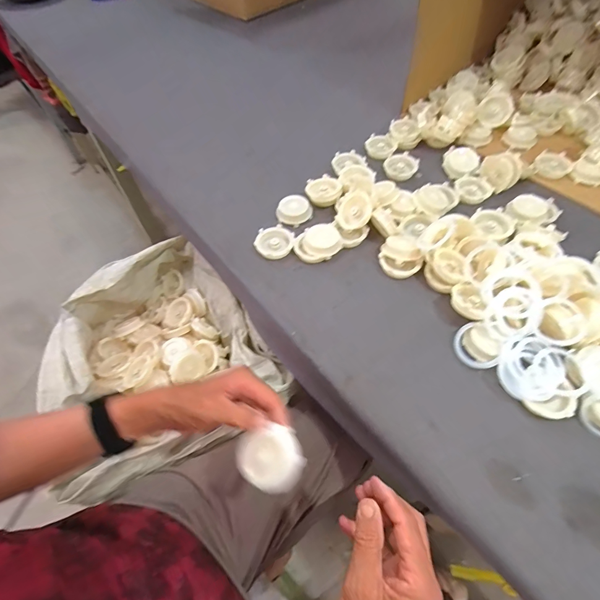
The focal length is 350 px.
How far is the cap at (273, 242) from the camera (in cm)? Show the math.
Endpoints: (253, 242), (293, 242)
True span ≈ 6.2 cm
Span in pixels = 293 − 253 = 40 px
Depth = focal length × true span / span in pixels = 350 × 6.2 / 40 = 54.2 cm
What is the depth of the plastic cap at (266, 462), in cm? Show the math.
Endpoints: (270, 422), (270, 494)
True span ≈ 6.7 cm
Span in pixels = 494 − 422 = 72 px
Depth = focal length × true span / span in pixels = 350 × 6.7 / 72 = 32.6 cm
